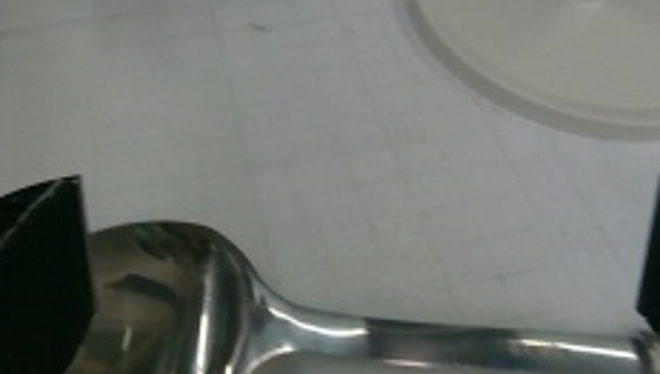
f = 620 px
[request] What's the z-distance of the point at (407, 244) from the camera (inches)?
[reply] 10.9 inches
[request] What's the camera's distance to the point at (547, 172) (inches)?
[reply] 12.1 inches
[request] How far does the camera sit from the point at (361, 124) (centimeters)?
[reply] 31.6 centimeters
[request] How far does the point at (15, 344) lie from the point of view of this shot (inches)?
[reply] 2.8 inches
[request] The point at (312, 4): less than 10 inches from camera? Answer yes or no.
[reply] No
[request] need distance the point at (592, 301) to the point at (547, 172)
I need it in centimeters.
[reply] 6.7 centimeters
